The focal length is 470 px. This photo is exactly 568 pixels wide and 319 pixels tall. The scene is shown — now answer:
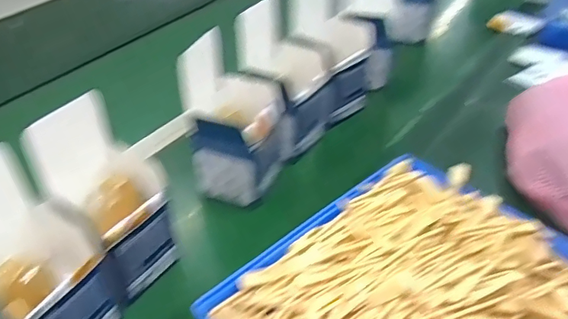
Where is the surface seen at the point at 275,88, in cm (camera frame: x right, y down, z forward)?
(-1.1, -8.3, 56.9)

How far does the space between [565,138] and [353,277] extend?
320 mm

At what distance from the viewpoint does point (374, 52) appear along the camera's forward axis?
0.734 metres

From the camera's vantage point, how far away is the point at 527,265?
1.543 ft

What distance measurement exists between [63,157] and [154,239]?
4.64 inches

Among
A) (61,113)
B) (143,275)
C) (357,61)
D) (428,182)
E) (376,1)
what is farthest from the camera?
(376,1)

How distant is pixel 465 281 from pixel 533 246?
115 millimetres

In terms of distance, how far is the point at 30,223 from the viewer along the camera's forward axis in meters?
0.401

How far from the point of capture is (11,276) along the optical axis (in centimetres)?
36.4

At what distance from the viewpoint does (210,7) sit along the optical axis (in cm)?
138.9

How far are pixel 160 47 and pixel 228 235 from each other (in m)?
0.954

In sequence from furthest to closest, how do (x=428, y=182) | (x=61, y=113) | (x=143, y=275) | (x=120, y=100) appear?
(x=120, y=100) > (x=428, y=182) > (x=143, y=275) > (x=61, y=113)

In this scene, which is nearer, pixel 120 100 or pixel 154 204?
pixel 154 204

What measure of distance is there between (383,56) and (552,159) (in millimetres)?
283

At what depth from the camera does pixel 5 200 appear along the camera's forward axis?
37.7 centimetres

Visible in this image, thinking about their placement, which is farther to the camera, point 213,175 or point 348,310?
point 213,175

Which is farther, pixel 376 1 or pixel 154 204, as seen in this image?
pixel 376 1

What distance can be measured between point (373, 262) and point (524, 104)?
1.126ft

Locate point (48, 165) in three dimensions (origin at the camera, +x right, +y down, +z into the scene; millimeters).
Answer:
(-209, 5, 401)

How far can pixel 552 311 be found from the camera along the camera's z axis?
0.428 metres

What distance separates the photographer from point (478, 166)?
0.668m

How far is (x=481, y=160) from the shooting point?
0.670 metres

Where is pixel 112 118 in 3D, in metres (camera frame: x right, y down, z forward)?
(-0.527, -0.126, 1.417)
